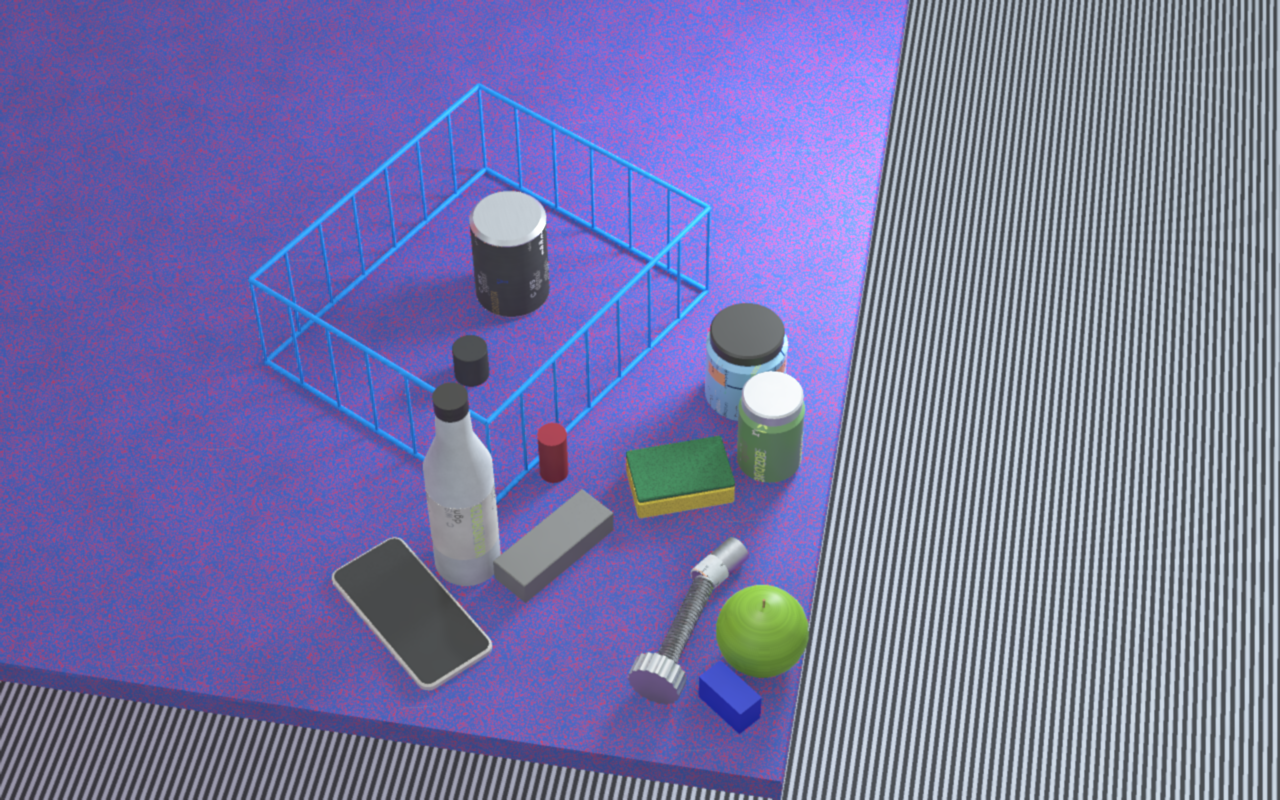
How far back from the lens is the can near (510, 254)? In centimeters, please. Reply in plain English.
It's about 223 centimetres away.
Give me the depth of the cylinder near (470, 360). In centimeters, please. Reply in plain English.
The camera is 221 centimetres from the cylinder near (470, 360).
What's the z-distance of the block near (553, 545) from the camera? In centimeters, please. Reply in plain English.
It's roughly 209 centimetres from the lens.
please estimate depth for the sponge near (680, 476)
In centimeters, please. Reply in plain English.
Its depth is about 213 centimetres.
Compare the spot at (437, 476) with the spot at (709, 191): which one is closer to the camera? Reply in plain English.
That's the spot at (437, 476).
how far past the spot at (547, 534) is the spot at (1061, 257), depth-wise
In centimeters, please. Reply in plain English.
Approximately 130 centimetres.
